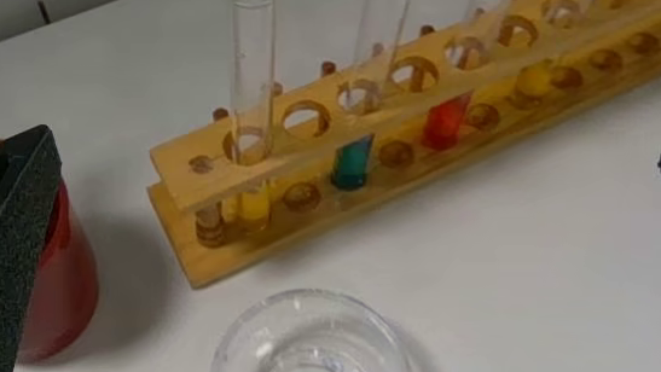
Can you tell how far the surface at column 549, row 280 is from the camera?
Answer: 42.4 cm
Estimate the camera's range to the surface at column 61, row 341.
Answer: 38.1 cm
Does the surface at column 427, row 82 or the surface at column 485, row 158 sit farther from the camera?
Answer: The surface at column 485, row 158
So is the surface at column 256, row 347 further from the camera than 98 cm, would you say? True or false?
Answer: False
